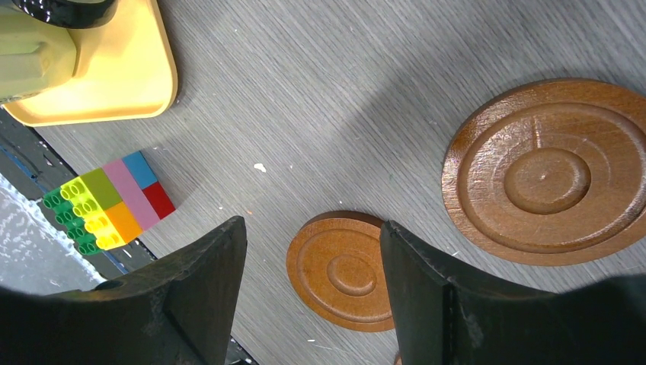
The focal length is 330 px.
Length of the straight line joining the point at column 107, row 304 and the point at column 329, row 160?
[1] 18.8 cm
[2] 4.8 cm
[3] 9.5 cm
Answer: [1] 18.8 cm
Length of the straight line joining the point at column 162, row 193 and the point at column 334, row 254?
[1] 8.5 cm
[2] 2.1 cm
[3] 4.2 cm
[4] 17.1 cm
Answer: [4] 17.1 cm
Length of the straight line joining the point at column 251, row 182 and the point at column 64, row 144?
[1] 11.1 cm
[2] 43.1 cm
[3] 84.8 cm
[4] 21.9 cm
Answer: [4] 21.9 cm
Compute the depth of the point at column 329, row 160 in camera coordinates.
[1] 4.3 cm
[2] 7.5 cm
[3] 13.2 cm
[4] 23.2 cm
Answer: [4] 23.2 cm
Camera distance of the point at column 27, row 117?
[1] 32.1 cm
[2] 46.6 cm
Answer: [1] 32.1 cm
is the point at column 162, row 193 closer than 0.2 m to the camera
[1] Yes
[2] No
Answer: [2] No
